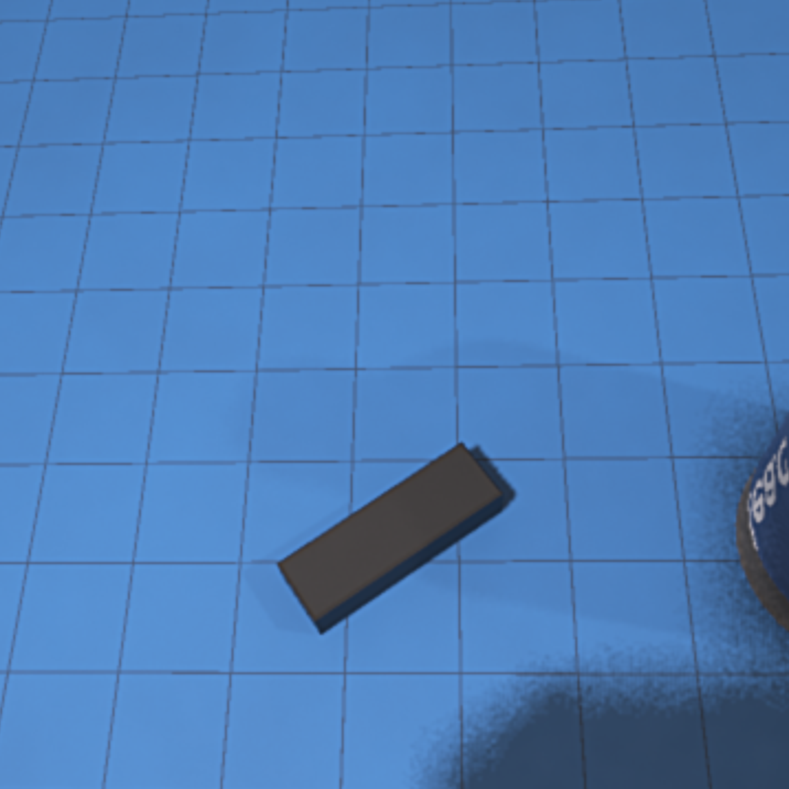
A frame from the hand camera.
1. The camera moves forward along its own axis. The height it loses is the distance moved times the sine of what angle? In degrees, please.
63 degrees
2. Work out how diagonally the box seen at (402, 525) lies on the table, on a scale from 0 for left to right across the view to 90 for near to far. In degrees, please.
34 degrees
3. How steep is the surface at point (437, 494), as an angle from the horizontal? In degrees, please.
0 degrees
